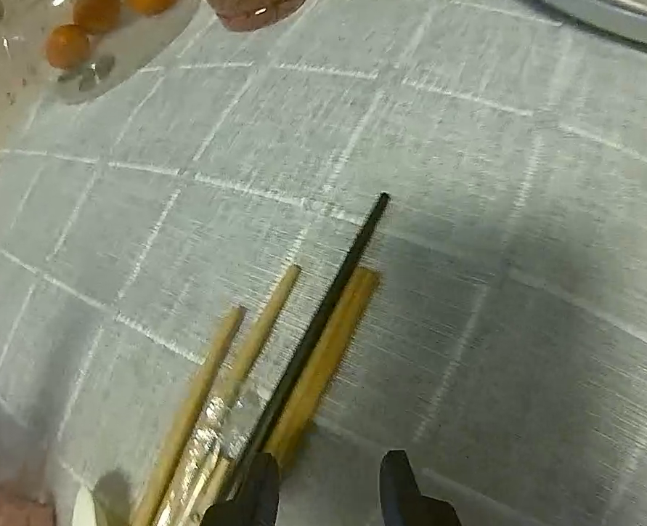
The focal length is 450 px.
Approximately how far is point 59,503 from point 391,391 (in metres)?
0.158

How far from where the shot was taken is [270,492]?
3.85 inches

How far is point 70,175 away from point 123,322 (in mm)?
120

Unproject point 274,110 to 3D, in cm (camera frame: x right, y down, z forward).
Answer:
(-2.3, -7.2, 20.2)

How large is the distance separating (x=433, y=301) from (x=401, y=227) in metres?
0.030

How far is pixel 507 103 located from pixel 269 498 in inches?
6.72

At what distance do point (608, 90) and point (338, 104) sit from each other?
122 mm

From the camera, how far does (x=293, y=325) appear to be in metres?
0.157

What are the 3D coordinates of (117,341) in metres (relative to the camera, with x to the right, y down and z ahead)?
(-0.089, 0.031, 0.178)

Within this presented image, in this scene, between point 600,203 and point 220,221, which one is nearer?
point 600,203

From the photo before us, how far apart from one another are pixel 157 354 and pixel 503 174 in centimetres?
15.1

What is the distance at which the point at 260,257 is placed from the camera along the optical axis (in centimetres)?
17.2

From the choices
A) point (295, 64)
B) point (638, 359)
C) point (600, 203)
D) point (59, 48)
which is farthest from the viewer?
point (59, 48)

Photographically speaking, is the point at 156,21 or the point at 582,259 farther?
the point at 156,21

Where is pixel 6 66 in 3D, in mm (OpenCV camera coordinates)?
(-374, -260, 403)

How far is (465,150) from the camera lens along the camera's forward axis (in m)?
0.166

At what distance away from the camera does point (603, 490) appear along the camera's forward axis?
10.5 centimetres

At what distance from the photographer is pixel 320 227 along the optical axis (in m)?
0.169

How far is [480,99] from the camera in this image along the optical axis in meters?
0.174

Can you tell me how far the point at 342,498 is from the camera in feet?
0.419

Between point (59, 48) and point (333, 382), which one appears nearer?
point (333, 382)

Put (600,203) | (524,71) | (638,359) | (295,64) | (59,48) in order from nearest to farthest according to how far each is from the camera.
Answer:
(638,359) → (600,203) → (524,71) → (295,64) → (59,48)

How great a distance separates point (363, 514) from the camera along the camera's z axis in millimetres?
124
